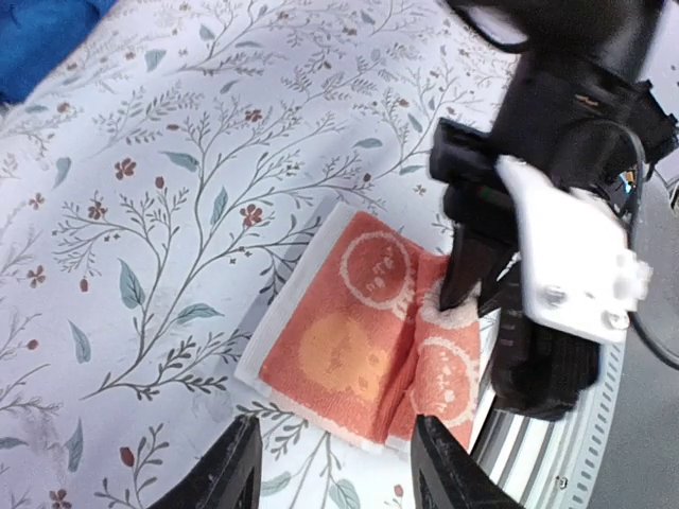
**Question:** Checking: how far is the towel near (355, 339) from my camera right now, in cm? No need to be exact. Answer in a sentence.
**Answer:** The depth of the towel near (355, 339) is 19 cm.

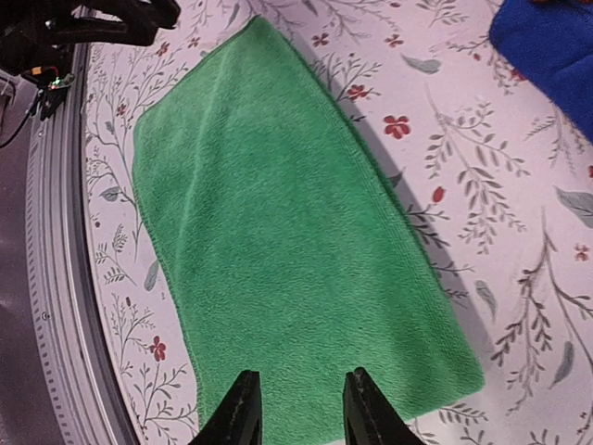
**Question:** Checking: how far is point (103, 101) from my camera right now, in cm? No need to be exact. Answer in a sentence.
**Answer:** The depth of point (103, 101) is 30 cm.

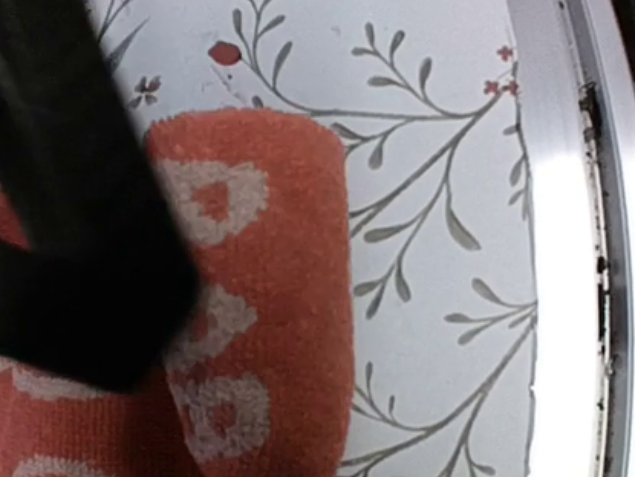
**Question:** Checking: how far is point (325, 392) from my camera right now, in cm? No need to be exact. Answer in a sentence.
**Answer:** The depth of point (325, 392) is 8 cm.

